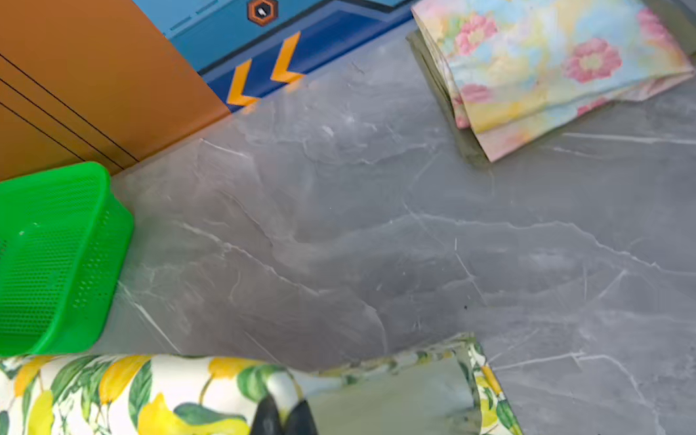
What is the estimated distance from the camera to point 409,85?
0.56 meters

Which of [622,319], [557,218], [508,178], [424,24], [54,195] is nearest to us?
[622,319]

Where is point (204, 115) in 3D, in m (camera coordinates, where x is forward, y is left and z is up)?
(0.692, 0.239, 0.159)

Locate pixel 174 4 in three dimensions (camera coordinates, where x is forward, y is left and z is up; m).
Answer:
(0.530, 0.229, 0.261)

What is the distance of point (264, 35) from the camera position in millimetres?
600

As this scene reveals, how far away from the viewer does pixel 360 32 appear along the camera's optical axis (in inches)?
24.96

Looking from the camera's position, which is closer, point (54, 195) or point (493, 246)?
point (493, 246)

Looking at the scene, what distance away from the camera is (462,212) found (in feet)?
1.55

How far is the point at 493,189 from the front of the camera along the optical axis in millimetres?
471

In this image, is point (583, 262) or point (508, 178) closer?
point (583, 262)

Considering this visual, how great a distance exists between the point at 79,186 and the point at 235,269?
30.6cm

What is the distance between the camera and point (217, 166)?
0.64 metres

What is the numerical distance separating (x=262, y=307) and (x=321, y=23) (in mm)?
372

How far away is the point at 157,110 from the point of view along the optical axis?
2.173ft

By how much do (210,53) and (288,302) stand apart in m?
0.35

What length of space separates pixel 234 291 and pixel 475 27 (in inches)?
15.59

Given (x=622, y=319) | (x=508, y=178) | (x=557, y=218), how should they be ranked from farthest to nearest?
1. (x=508, y=178)
2. (x=557, y=218)
3. (x=622, y=319)

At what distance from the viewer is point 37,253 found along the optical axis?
708mm

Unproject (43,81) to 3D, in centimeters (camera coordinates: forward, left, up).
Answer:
(56.9, 44.2, 18.4)

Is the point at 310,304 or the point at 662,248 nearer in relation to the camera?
the point at 662,248

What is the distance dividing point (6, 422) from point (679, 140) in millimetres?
516

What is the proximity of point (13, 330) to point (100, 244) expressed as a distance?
0.816 ft

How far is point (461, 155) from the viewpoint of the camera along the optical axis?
19.63 inches
